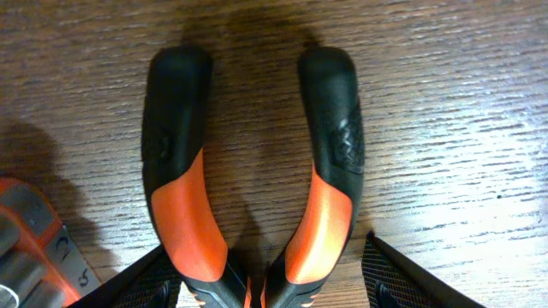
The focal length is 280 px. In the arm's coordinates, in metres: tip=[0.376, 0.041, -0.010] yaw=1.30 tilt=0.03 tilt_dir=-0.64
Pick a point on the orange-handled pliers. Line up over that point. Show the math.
Orange-handled pliers: at (216, 278)
Spot straight below the gripper: (271, 252)
Error right in the image ≈ -0.016 m
Error up in the image ≈ 0.004 m
Image right, in the arm's axes = (cos(yaw), sin(yaw)) = (cos(1.30), sin(1.30)) = (0.267, 0.964)
Image up, in the arm's axes = (-sin(yaw), cos(yaw)) = (-0.964, 0.267)
Move = error right × image right + error up × image up = -0.016 × (0.267, 0.964) + 0.004 × (-0.964, 0.267) = (-0.008, -0.014) m
New position = tip + move = (0.376, 0.041) + (-0.008, -0.014) = (0.368, 0.027) m
Distance to move = √((-0.008)² + (-0.014)²) = 0.016 m
Lined up before moving (within 0.02 m)? 0.016 < 0.02, so yes
